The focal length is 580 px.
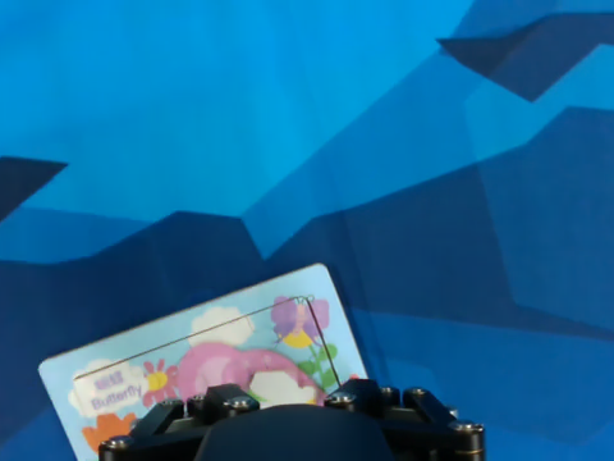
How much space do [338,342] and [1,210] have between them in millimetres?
171

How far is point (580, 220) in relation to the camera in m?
0.279

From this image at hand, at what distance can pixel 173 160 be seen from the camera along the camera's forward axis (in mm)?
271

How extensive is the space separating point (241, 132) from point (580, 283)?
7.01 inches

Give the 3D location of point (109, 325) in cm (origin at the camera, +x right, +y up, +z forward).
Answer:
(-9.6, -4.6, 27.8)

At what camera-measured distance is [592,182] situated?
0.908ft

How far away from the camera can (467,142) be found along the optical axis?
0.274 metres

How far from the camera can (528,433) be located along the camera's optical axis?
0.947 feet

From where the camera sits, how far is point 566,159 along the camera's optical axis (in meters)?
0.275

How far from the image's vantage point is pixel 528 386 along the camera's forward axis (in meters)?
0.286

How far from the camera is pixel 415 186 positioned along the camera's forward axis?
275 mm

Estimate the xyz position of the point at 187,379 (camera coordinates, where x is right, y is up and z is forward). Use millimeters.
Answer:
(-58, -72, 276)

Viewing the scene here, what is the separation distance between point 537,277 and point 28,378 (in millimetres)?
252

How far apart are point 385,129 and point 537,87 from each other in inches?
2.86

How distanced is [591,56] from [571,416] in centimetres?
17.3

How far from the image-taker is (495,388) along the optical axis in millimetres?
286

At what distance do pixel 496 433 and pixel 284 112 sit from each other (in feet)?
0.620

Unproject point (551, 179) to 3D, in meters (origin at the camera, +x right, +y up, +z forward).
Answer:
(0.116, 0.024, 0.276)
